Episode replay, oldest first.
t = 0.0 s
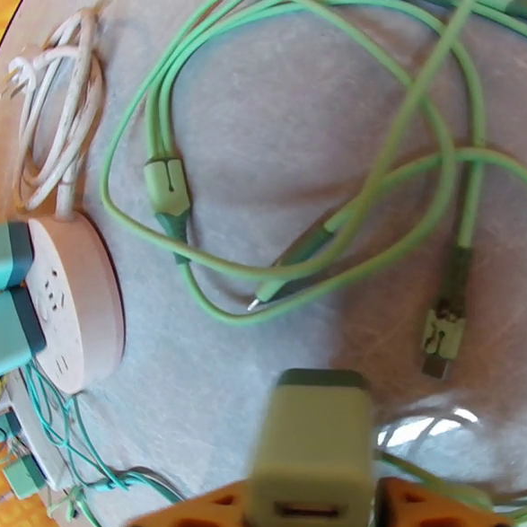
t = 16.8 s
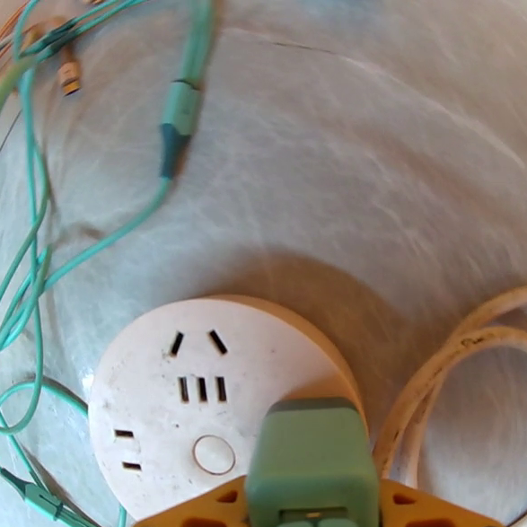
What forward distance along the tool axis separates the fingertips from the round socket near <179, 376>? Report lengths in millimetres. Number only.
28
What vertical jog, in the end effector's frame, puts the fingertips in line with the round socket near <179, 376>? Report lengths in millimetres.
12 up
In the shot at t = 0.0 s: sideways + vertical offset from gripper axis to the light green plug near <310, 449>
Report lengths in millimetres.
3 left, 25 up
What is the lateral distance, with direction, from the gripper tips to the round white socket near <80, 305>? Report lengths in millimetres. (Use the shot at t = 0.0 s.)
111 left
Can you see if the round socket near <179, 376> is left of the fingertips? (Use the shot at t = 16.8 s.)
Yep
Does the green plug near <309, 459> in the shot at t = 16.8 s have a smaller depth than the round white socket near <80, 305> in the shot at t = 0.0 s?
Yep
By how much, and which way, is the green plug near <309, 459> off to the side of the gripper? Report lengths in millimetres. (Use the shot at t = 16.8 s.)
4 left
